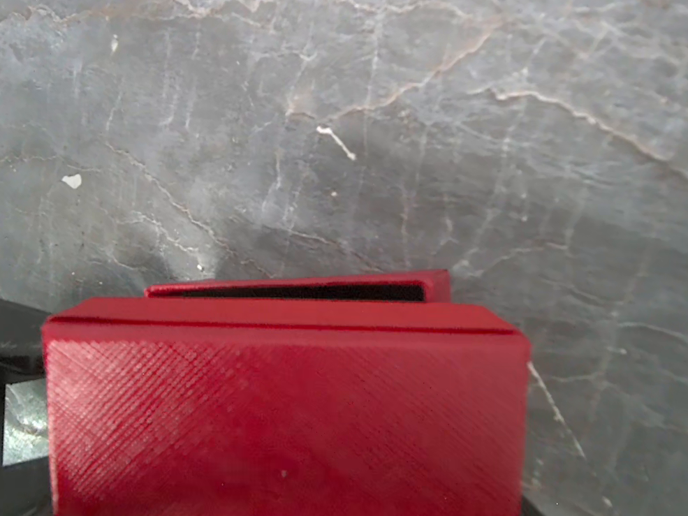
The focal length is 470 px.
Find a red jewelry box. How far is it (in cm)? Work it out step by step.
Pixel: (286, 447)
Endpoints: (52, 470), (520, 470)
Size in the image = 520 - 52 = 468 px
Real size ~ 7.8 cm
Distance = focal length * real size / size in the image = 470 * 7.8 / 468 = 7.8 cm
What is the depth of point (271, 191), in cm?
15.3
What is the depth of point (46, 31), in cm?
20.1
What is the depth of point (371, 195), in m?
0.138
